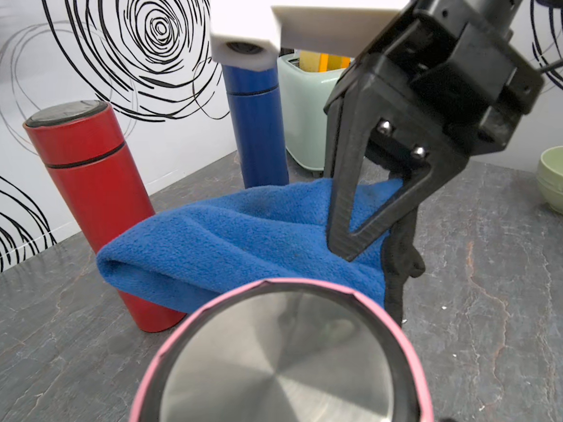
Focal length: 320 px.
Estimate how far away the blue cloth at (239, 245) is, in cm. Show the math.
True size ≈ 14.4 cm
Edge pixels: (100, 250), (382, 241)
Size in the image = sqrt((382 - 100)^2 + (250 - 241)^2) = 282 px
Depth = focal length * true size / size in the image = 320 * 14.4 / 282 = 16.3 cm
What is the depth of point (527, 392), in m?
0.284
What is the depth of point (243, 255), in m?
0.159
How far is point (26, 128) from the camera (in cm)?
24.2
